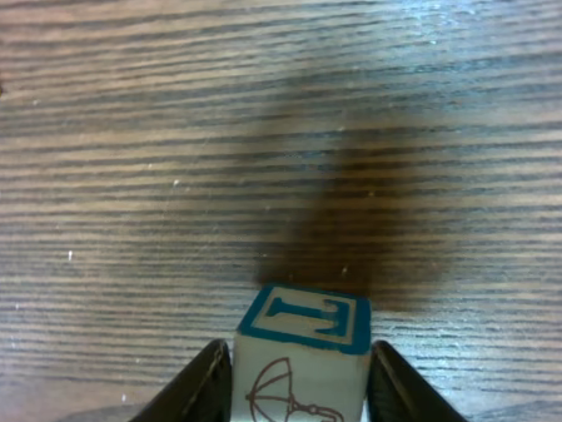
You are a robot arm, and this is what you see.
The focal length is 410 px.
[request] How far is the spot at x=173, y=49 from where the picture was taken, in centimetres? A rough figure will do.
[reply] ~11 cm
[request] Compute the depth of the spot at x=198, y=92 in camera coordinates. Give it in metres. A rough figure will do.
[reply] ~0.11 m
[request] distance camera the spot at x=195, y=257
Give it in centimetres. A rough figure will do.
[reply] ~12 cm
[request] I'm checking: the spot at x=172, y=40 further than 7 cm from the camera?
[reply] Yes
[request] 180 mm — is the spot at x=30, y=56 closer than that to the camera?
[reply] Yes
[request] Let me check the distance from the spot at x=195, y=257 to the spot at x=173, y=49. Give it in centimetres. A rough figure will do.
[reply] ~6 cm
